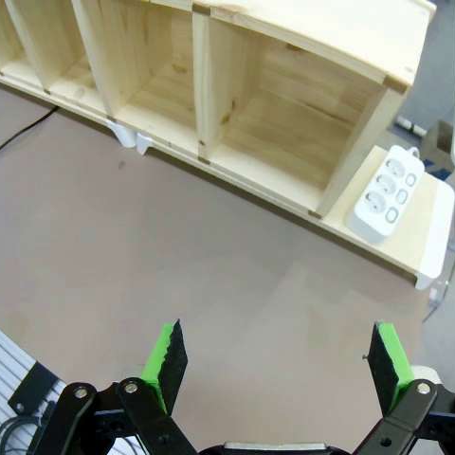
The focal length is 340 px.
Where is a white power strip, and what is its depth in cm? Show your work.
Pixel: (377, 212)
Opposite edges: (370, 180), (407, 204)
Size in pixels = √((407 − 370)² + (204 − 180)²) = 44 px
Physical size ≈ 7.0 cm
Depth = focal length × physical size ÷ size in pixels = 340 × 7.0 ÷ 44 = 54.1 cm
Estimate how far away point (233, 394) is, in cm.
45.9
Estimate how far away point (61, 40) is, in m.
0.49
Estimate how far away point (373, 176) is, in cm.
53.1
